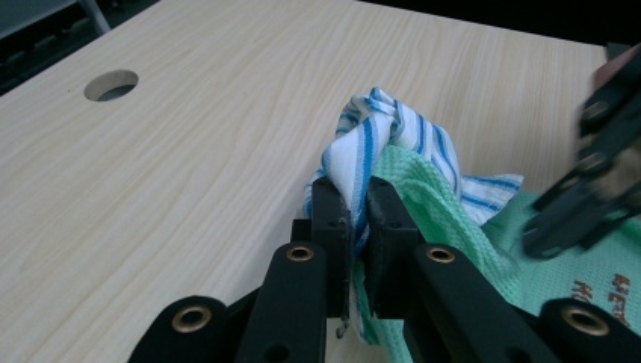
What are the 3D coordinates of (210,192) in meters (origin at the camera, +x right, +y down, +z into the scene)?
(-0.076, 0.008, 0.230)

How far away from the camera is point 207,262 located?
0.198 meters

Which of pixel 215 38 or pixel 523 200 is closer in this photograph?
pixel 523 200

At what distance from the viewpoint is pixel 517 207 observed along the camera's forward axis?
21.0 cm

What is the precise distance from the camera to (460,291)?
62 millimetres

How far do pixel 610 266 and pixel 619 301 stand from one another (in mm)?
20

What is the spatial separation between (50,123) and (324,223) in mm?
312

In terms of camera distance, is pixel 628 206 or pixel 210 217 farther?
pixel 210 217

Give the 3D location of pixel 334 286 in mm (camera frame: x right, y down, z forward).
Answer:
(4, 26, 81)

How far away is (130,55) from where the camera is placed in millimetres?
343

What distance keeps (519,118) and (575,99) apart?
0.062 metres

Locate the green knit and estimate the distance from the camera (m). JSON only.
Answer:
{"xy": [431, 204], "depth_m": 0.129}

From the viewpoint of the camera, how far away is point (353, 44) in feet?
1.126

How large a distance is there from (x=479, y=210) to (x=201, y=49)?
1.036ft

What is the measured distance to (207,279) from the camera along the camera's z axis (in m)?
0.192

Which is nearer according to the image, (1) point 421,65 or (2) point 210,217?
(2) point 210,217

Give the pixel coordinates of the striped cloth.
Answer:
(386, 136)

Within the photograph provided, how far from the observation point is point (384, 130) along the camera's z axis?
12.1cm

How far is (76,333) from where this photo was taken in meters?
0.175
